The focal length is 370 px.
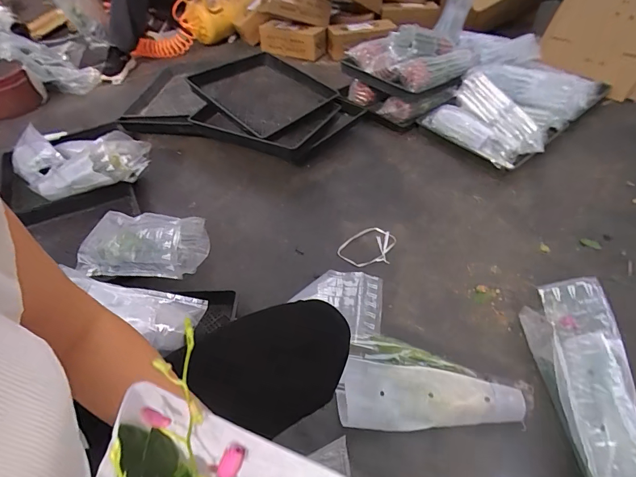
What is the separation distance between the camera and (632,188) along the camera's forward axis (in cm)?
115.0

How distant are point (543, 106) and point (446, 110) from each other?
323 mm

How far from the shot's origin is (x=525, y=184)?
1.21 meters

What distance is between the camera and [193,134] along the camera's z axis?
1.44 m

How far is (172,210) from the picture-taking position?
1.21 meters

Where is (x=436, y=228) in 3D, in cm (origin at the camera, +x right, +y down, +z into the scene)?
(35.1, -2.9, 110.3)

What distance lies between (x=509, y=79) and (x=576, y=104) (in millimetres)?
297

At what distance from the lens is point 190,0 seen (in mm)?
2068

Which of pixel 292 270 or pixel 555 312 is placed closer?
pixel 555 312

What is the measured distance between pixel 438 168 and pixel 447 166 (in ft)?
0.10

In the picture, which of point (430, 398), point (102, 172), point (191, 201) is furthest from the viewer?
point (191, 201)

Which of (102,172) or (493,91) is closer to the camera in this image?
(102,172)

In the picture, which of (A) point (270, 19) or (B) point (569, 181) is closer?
(B) point (569, 181)

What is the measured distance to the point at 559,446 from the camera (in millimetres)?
678

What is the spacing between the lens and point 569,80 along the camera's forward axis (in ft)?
3.88

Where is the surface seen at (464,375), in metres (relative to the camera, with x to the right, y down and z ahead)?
(0.284, 0.265, 0.724)

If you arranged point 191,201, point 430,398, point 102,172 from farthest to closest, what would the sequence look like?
1. point 191,201
2. point 102,172
3. point 430,398

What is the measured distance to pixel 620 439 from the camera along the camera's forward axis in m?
0.61

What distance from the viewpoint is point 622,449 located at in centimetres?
60.6

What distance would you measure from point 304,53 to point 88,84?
1.07 m

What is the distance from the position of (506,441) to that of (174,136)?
1.45m

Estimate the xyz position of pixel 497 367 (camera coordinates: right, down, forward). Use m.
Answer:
(0.389, 0.280, 0.809)

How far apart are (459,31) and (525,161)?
0.71 metres
